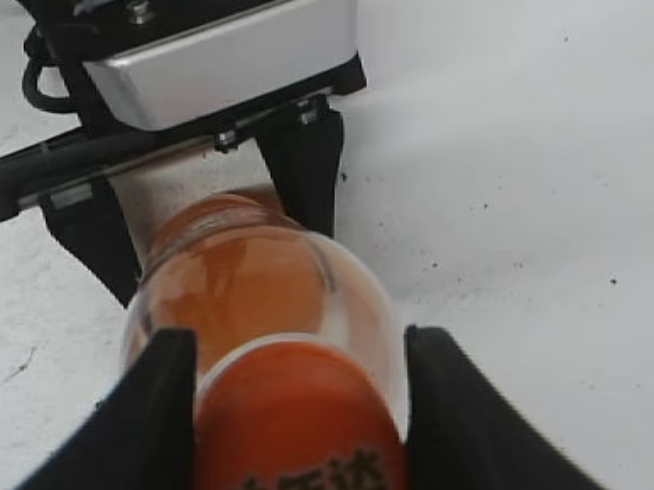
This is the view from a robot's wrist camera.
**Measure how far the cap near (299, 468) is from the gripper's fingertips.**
1.4 cm

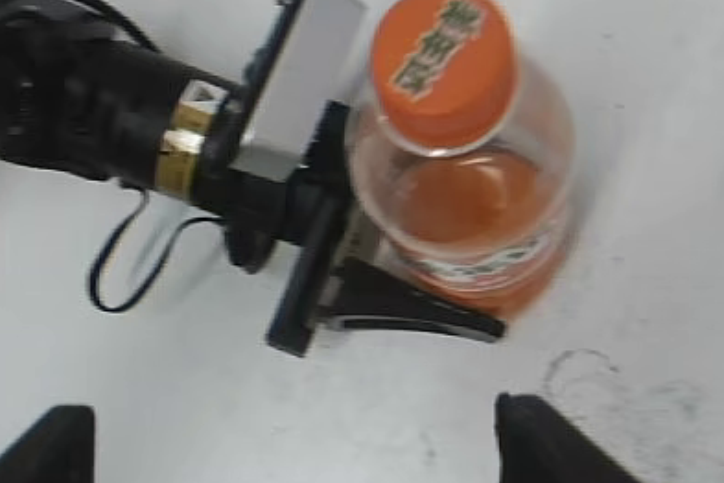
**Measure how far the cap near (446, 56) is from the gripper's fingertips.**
9.5 cm

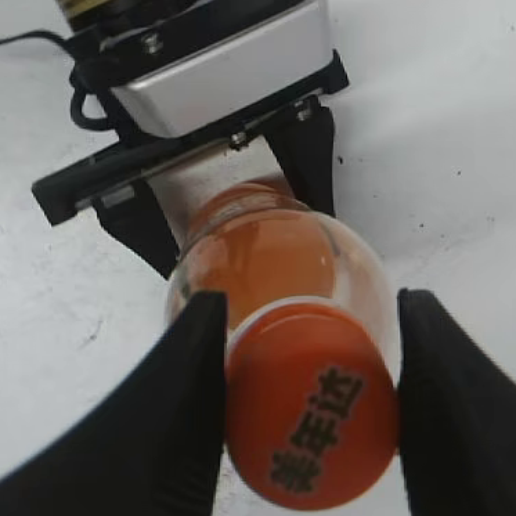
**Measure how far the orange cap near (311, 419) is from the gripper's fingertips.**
1.6 cm

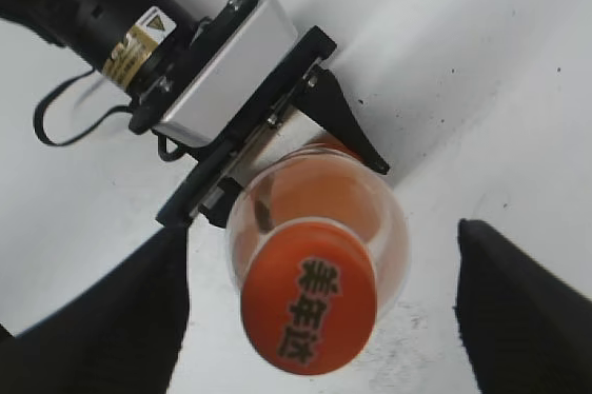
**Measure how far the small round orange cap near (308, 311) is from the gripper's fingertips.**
1.7 cm

